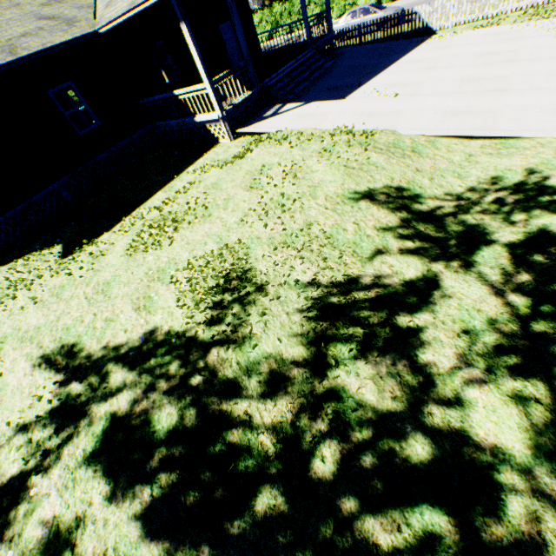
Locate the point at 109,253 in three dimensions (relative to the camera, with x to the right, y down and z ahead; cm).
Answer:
(-451, -66, 742)

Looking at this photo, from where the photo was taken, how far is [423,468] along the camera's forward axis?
3.17 m

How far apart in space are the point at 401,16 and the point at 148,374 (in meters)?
21.6

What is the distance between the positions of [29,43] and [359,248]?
12624mm

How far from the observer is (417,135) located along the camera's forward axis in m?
7.88

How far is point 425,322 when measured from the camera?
14.1ft

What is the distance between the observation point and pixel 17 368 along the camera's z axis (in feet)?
17.4

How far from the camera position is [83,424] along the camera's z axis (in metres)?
4.19

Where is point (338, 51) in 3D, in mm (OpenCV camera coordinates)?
(3332, -12491, 15344)

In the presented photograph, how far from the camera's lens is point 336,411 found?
3.77 m

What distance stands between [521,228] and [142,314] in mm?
7208

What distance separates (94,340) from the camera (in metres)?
5.29

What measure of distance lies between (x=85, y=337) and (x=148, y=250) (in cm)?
236

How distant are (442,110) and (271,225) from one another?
6.77 metres

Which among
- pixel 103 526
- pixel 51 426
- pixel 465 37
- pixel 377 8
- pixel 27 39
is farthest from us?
pixel 377 8

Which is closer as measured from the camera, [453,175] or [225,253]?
[225,253]

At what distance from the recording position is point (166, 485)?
3438 millimetres

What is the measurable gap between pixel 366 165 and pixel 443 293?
12.3ft

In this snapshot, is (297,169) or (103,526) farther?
(297,169)

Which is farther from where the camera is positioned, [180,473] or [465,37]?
[465,37]

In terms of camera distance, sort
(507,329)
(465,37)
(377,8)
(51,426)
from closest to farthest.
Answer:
1. (507,329)
2. (51,426)
3. (465,37)
4. (377,8)

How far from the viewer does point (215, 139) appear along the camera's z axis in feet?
38.3

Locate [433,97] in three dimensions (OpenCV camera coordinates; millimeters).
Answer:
(5038, -5856, 9031)
